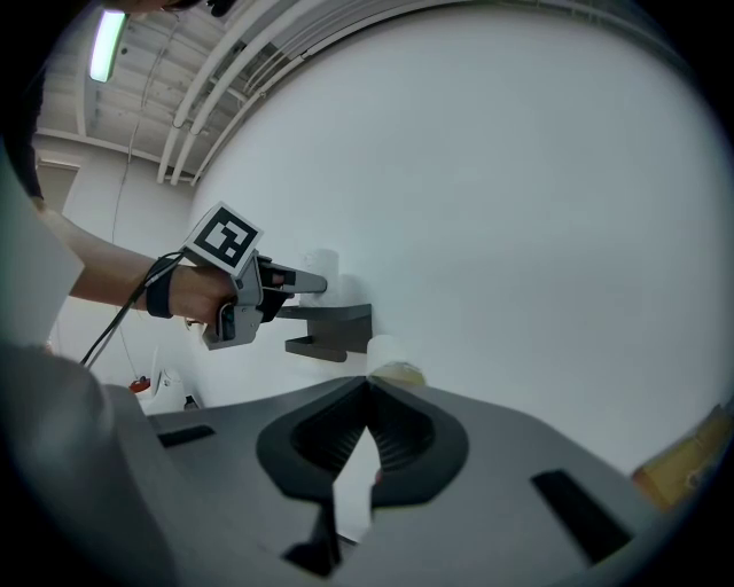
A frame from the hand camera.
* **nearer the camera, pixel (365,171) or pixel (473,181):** Pixel (473,181).
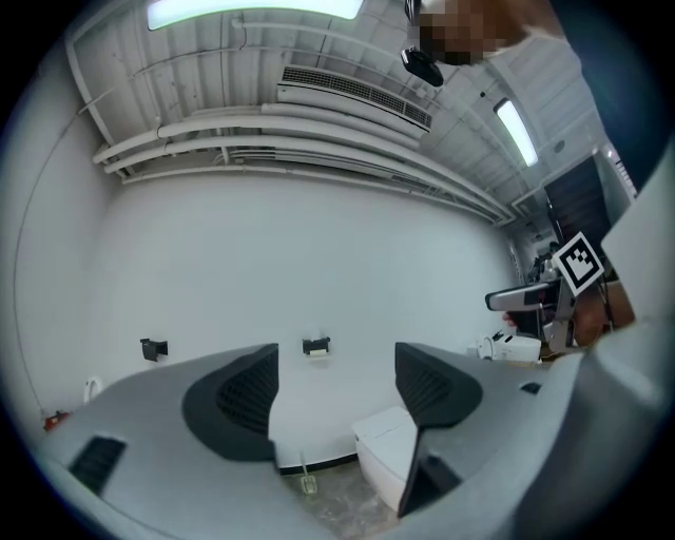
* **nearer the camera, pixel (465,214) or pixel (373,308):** Pixel (373,308).
